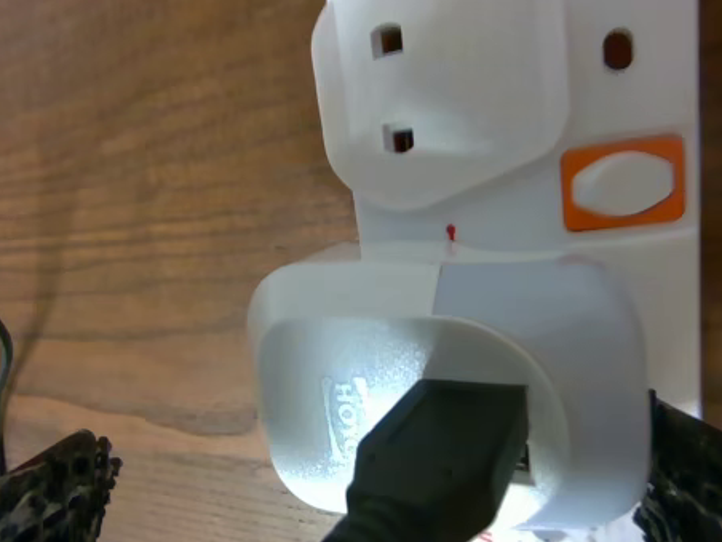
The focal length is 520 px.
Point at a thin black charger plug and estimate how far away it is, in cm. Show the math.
Location: (440, 453)
Edges: (358, 448), (499, 504)
Size in pixels = sqrt((499 - 358)^2 + (504 - 448)^2) = 152 px
Real size: about 1.6 cm
Distance from the camera = focal length * real size / size in pixels = 520 * 1.6 / 152 = 5.5 cm
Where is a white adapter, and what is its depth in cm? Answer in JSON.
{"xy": [507, 90], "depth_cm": 9.1}
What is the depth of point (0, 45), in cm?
17.9
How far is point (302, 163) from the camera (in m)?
0.14
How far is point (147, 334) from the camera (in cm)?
18.3
